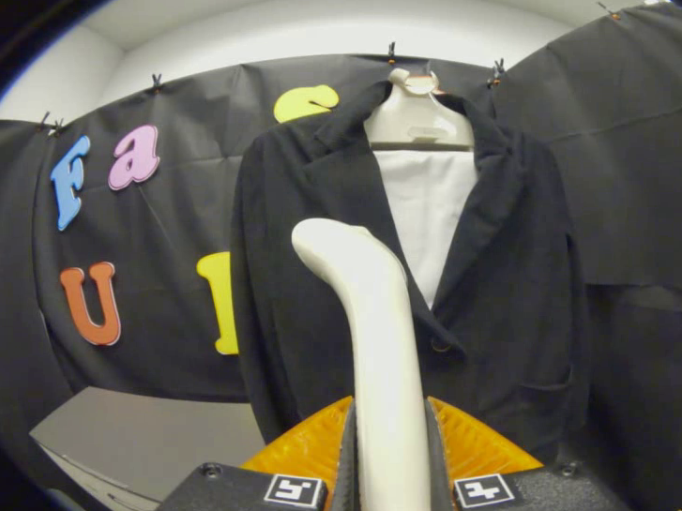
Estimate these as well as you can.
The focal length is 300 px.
which one closer to camera, the surface at x=554, y=171 or the surface at x=171, y=277? -> The surface at x=554, y=171.
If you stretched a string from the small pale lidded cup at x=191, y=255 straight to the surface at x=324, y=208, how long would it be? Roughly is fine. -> Small pale lidded cup not visible.
Please report the distance between the lens and the surface at x=455, y=369. Roughly is fine. -> 27 cm.
Find a white shirt. Give the pixel, then the depth in centimetres. -> x=428, y=209, 30 cm
Find the distance between the black jacket at x=520, y=303 and the camera. Roughly is fine. -> 29 cm.
